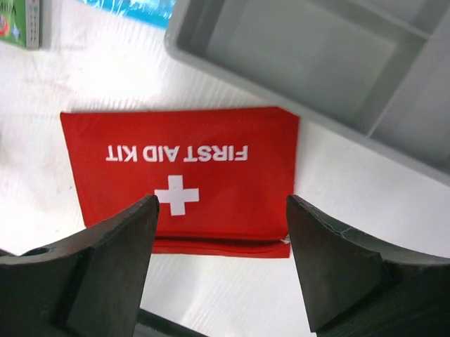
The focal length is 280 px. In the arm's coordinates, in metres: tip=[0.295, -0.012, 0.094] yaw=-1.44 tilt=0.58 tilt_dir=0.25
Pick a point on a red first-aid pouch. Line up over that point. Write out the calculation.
Red first-aid pouch: at (218, 168)
Where the gripper would land: (229, 161)
Error right in the picture ≈ -0.010 m
Error up in the picture ≈ -0.006 m
Picture right, in the arm's axes = (cos(yaw), sin(yaw)) = (cos(-1.44), sin(-1.44)) = (0.130, -0.991)
Picture up, in the arm's axes = (-sin(yaw), cos(yaw)) = (0.991, 0.130)
Move = error right * picture right + error up * picture up = -0.010 * (0.130, -0.991) + (-0.006) * (0.991, 0.130) = (-0.007, 0.009) m
Goal = tip + move = (0.295, -0.012) + (-0.007, 0.009) = (0.288, -0.003) m
Distance to move = sqrt((-0.007)^2 + 0.009^2) = 0.011 m
Lined up before the move (within 0.02 m)? 0.011 < 0.02, so yes
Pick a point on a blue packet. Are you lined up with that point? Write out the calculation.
Blue packet: at (153, 12)
Where the gripper would land: (229, 161)
Error right in the picture ≈ -0.056 m
Error up in the picture ≈ 0.109 m
Picture right, in the arm's axes = (cos(yaw), sin(yaw)) = (cos(-1.44), sin(-1.44)) = (0.130, -0.991)
Picture up, in the arm's axes = (-sin(yaw), cos(yaw)) = (0.991, 0.130)
Move = error right * picture right + error up * picture up = -0.056 * (0.130, -0.991) + 0.109 * (0.991, 0.130) = (0.101, 0.070) m
Goal = tip + move = (0.295, -0.012) + (0.101, 0.070) = (0.396, 0.058) m
Distance to move = sqrt(0.101^2 + 0.070^2) = 0.123 m
Lined up (within 0.02 m)? 0.123 >= 0.02, so no
